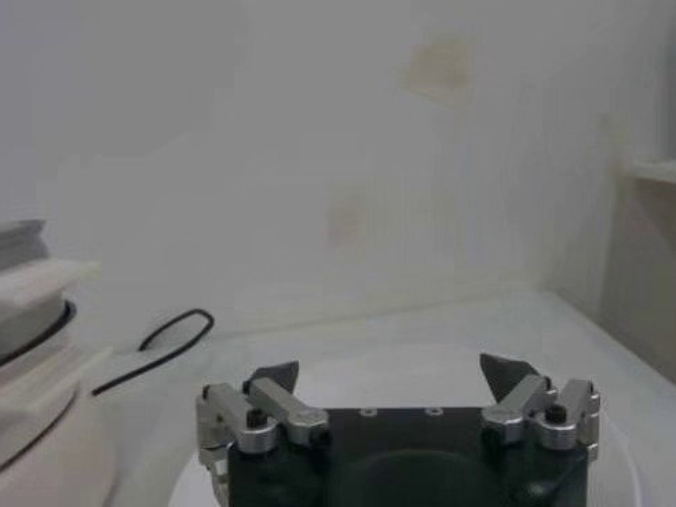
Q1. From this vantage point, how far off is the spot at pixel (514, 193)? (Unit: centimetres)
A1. 59 centimetres.

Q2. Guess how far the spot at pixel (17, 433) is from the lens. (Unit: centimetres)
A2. 28 centimetres.

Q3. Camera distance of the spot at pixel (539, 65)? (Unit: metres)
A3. 0.56 metres.

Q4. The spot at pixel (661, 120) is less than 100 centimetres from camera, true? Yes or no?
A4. Yes.

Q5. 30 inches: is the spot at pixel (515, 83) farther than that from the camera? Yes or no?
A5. No.

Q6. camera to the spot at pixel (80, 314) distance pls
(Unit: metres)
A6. 0.65 metres.

